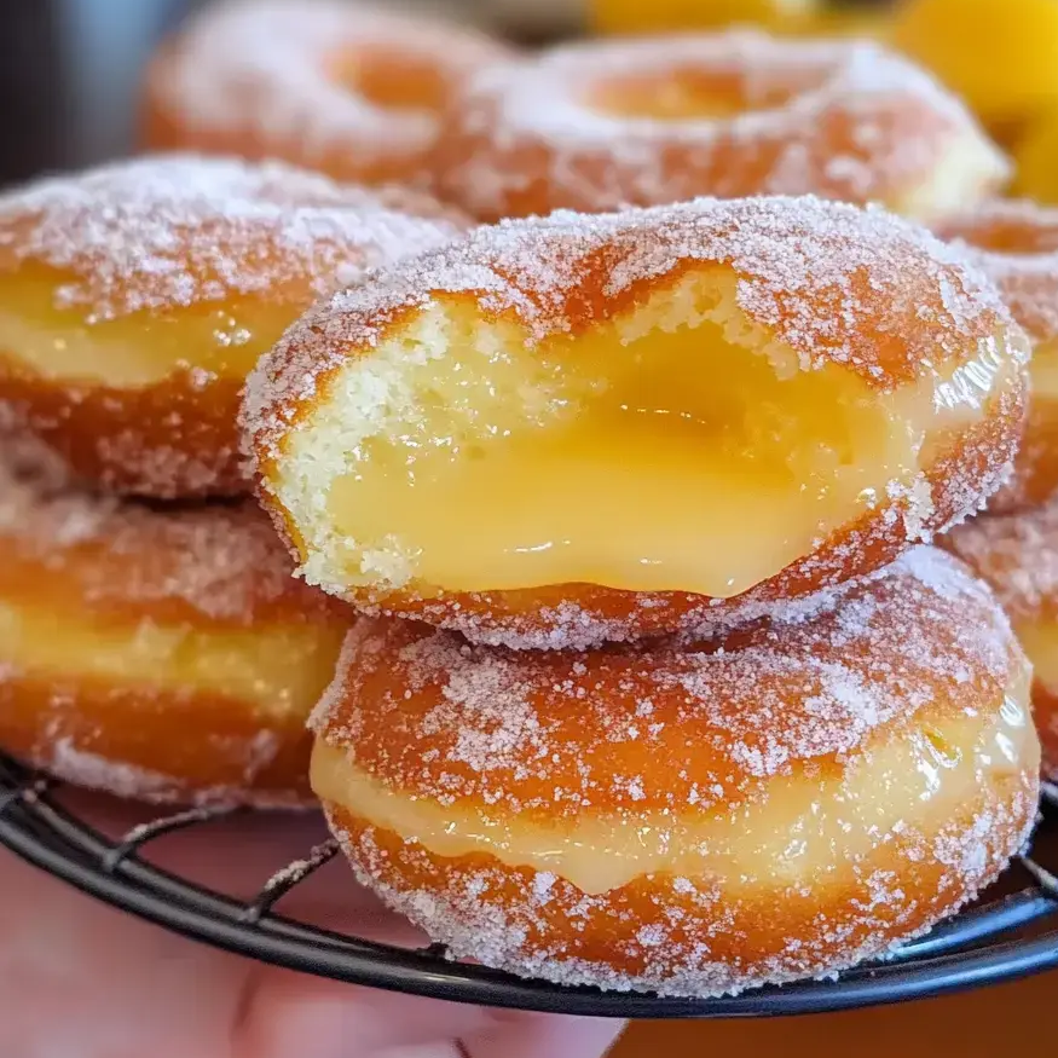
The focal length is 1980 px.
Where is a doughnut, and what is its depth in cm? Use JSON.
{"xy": [634, 420], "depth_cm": 23.9}
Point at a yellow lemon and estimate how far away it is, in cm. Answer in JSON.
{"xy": [1019, 44], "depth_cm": 43.8}
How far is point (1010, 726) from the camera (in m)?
0.251
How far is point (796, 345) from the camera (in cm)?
23.1
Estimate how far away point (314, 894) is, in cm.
25.5
